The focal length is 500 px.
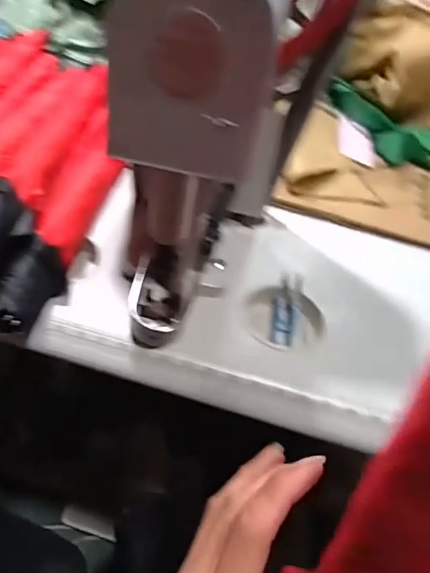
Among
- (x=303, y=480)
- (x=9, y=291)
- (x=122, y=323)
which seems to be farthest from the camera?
(x=122, y=323)

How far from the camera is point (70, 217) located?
0.609 meters

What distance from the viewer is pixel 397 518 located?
0.639 ft

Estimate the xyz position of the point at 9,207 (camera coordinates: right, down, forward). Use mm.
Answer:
(-234, -89, 535)

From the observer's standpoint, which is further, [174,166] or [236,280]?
[236,280]

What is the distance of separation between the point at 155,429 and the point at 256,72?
89.3 centimetres

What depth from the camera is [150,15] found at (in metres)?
0.325

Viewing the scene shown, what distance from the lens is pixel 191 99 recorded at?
1.181 feet

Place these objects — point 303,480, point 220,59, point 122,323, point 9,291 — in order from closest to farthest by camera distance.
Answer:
point 303,480 < point 220,59 < point 9,291 < point 122,323

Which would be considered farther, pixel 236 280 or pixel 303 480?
pixel 236 280

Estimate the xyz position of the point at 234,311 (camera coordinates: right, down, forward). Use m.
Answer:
(0.018, 0.031, 0.618)

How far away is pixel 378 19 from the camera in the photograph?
931 millimetres

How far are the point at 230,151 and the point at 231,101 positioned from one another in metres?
0.037

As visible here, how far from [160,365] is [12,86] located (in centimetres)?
50.6

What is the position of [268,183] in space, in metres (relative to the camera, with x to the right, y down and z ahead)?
(0.064, -0.132, 0.668)

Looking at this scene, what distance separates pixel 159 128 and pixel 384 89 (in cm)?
57.1

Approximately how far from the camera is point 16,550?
25.45 inches

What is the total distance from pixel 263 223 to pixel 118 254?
226 mm

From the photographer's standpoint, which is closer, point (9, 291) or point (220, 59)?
point (220, 59)

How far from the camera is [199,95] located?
357mm

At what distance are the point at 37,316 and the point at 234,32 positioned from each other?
37.1 centimetres

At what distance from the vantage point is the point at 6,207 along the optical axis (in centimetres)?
53.1

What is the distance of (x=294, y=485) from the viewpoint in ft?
0.779
